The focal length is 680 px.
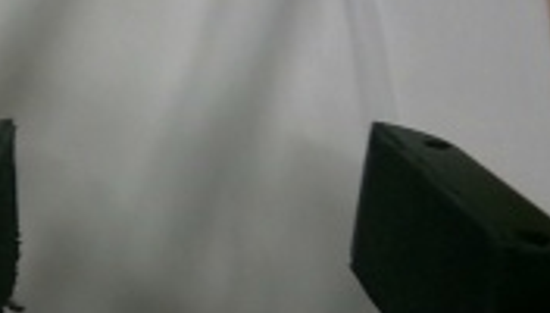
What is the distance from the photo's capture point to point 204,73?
0.15 meters

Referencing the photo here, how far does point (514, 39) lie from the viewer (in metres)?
0.16

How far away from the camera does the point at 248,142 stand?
0.14 meters

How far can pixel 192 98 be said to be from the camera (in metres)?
0.15

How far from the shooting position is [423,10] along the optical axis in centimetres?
16.1

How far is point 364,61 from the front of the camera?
0.504 feet

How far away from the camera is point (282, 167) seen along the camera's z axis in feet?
0.47

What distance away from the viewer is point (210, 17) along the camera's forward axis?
15.3 centimetres

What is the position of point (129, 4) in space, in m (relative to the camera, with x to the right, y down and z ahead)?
(-0.034, -0.035, 0.154)

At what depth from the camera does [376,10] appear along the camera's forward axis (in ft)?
0.52

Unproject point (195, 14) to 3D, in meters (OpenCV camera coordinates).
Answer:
(-0.018, -0.032, 0.153)

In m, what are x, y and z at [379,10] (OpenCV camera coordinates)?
(0.022, -0.032, 0.159)
